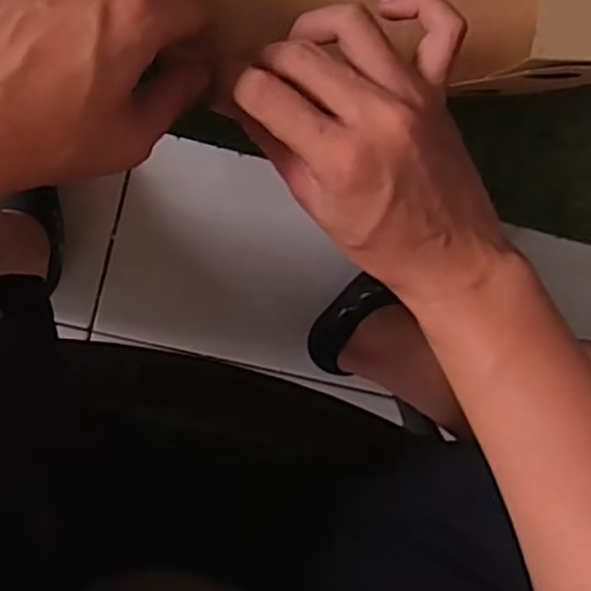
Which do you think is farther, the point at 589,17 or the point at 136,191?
the point at 136,191

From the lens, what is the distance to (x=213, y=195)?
84.2cm

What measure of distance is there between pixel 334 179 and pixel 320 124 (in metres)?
0.025

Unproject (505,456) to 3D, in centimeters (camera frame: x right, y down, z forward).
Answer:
(9.7, 7.4, 38.0)

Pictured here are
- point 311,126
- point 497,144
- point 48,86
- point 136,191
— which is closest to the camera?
point 48,86

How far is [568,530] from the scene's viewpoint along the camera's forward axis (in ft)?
1.199

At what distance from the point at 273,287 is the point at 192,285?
0.097m

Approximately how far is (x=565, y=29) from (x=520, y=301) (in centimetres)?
13.1

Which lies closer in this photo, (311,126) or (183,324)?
(311,126)

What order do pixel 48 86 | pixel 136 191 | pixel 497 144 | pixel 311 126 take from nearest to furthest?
pixel 48 86
pixel 311 126
pixel 497 144
pixel 136 191

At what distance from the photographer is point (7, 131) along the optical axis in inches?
10.16

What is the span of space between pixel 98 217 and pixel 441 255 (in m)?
0.535

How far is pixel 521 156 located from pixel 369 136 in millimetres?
152

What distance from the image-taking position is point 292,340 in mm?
863

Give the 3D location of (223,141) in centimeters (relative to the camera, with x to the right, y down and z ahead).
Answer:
(-4.0, -8.6, 39.4)

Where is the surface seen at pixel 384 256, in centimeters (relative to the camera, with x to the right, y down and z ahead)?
(4.1, -2.0, 35.4)

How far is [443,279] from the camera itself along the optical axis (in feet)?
1.169

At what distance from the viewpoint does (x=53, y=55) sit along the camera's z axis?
26.1 centimetres

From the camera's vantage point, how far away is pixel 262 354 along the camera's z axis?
86.7cm

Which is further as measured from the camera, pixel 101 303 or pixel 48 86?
pixel 101 303

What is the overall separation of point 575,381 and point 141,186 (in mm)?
582

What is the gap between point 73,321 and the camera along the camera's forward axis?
82.0 centimetres

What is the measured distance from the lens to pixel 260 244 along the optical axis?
33.60 inches
